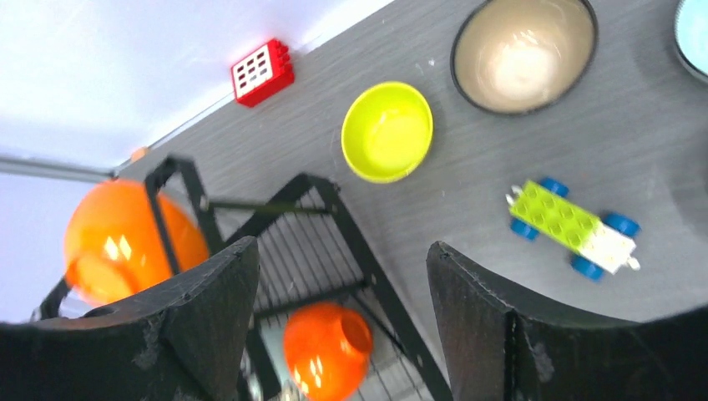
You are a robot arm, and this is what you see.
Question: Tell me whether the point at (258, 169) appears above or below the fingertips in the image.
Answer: Above.

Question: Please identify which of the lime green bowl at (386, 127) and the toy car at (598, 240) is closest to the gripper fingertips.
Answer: The toy car.

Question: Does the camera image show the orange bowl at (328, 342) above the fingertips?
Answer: No.

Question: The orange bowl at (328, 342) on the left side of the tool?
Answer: Yes.

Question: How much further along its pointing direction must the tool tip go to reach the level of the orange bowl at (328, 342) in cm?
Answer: About 4.9 cm.

